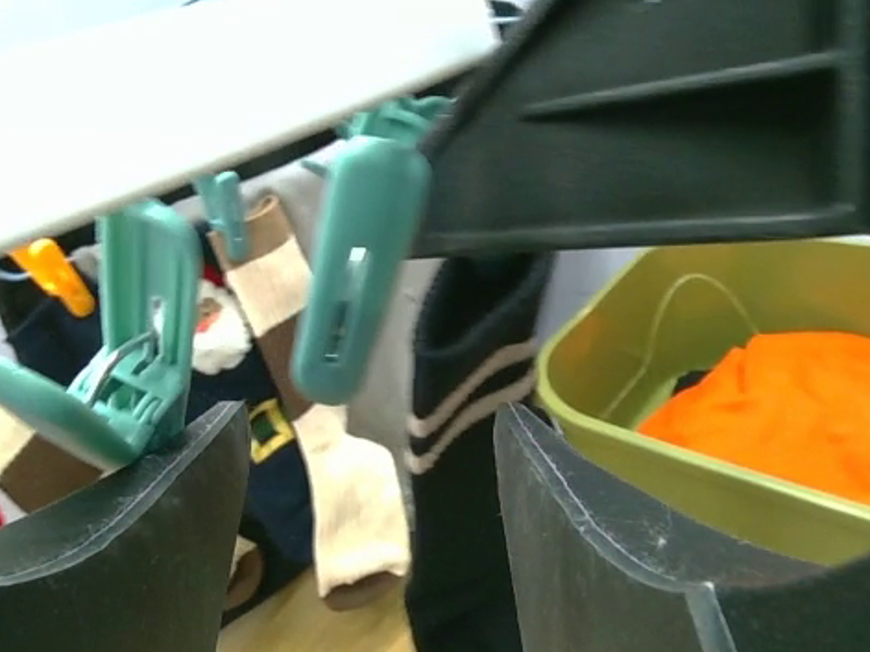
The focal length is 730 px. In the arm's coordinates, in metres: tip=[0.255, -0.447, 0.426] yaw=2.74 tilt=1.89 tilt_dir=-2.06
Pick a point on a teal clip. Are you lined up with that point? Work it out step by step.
Teal clip: pixel (120, 410)
Where the gripper would land if lowered straight down: (371, 419)
Gap right in the picture ~ -0.030 m
Gap up in the picture ~ -0.028 m
Picture right, in the arm's axes = (cos(yaw), sin(yaw)) = (cos(2.74), sin(2.74)) = (-0.920, 0.391)
Picture up, in the arm's axes = (-sin(yaw), cos(yaw)) = (-0.391, -0.920)
Move = gap right * picture right + gap up * picture up = -0.030 * (-0.920, 0.391) + (-0.028) * (-0.391, -0.920) = (0.039, 0.014) m
New position = tip + move = (0.255, -0.447) + (0.039, 0.014) = (0.294, -0.433) m
Length of the move = sqrt(0.039**2 + 0.014**2) = 0.041 m
Lined up (within 0.02 m)? 0.041 >= 0.02, so no
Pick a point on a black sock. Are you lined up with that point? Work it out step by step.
Black sock: pixel (473, 337)
Where the gripper would land if lowered straight down: (371, 419)
Gap right in the picture ~ 0.023 m
Gap up in the picture ~ 0.037 m
Picture right, in the arm's axes = (cos(yaw), sin(yaw)) = (cos(2.74), sin(2.74)) = (-0.920, 0.391)
Picture up, in the arm's axes = (-sin(yaw), cos(yaw)) = (-0.391, -0.920)
Move = gap right * picture right + gap up * picture up = 0.023 * (-0.920, 0.391) + 0.037 * (-0.391, -0.920) = (-0.036, -0.025) m
New position = tip + move = (0.255, -0.447) + (-0.036, -0.025) = (0.219, -0.472) m
Length of the move = sqrt((-0.036)**2 + (-0.025)**2) = 0.044 m
Lined up (within 0.02 m)? 0.044 >= 0.02, so no
